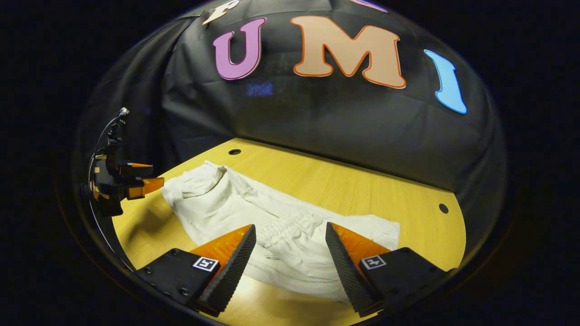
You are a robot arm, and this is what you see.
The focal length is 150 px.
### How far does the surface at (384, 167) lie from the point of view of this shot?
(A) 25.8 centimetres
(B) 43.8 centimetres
(B) 43.8 centimetres

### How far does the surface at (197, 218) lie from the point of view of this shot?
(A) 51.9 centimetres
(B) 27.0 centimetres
(B) 27.0 centimetres

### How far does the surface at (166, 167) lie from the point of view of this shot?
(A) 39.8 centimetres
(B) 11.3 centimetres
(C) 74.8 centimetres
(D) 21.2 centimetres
(C) 74.8 centimetres

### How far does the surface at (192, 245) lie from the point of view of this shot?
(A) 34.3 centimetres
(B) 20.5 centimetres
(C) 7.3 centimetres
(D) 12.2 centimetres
(B) 20.5 centimetres

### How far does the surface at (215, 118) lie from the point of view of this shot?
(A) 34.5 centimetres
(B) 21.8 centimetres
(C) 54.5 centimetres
(C) 54.5 centimetres

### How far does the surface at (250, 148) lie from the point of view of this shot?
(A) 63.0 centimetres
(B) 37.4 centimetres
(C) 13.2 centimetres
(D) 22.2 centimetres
(A) 63.0 centimetres

